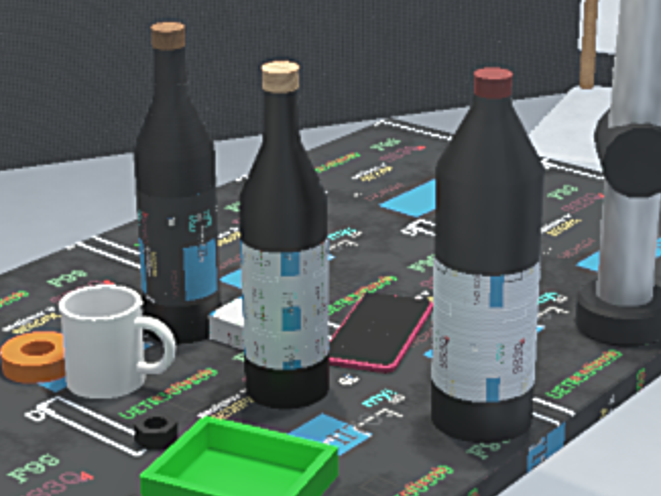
From the mug at (108,342) to the phone at (379,332) it is 0.9ft.
Measured in 3D, the distance from the point at (214,204) to the tray at (241,478) is 1.0ft.
The photo places the point at (334,354) at a depth of 4.7ft.
Relative to the camera, the phone at (379,332) sits at a depth of 4.9ft.
The vector from the point at (186,269) to the point at (167,33) has a length of 0.7ft.
From the viewpoint of this photo, the mug at (108,342) is 4.5ft away.
The vector from the point at (224,204) to the point at (334,354) has a length of 1.4ft.
